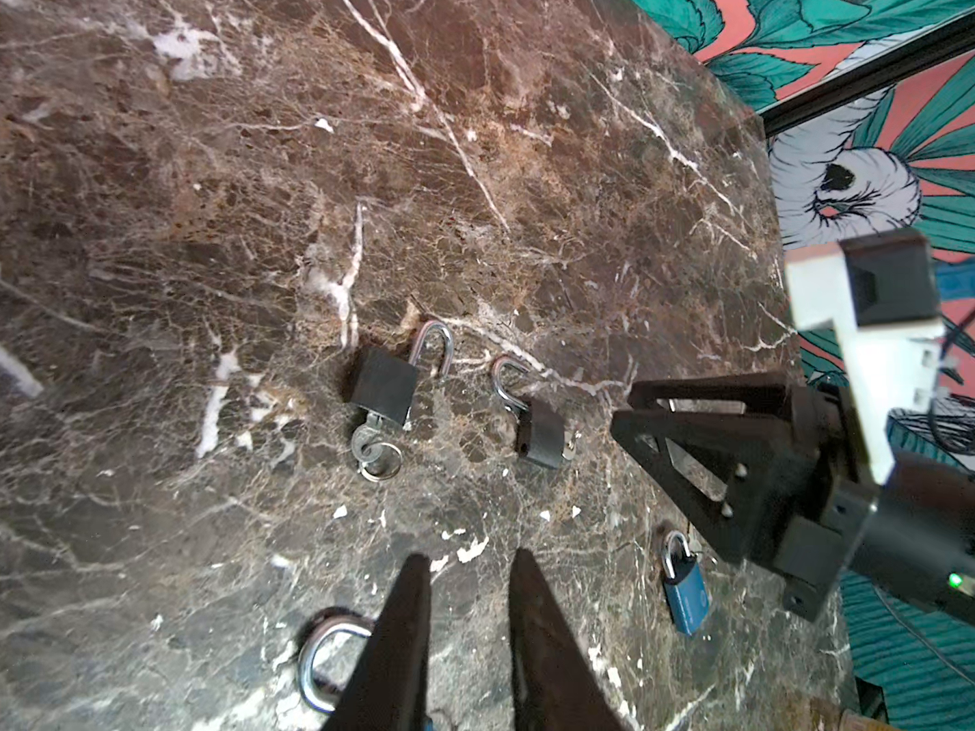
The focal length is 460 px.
<question>If you had to point to where the blue padlock seen at [329, 658] isn't, would you point right or left of centre?</question>
<answer>right</answer>
<question>If the left and right halves of the photo were swapped, would the blue padlock seen at [329, 658] end up in the left half?</question>
<answer>no</answer>
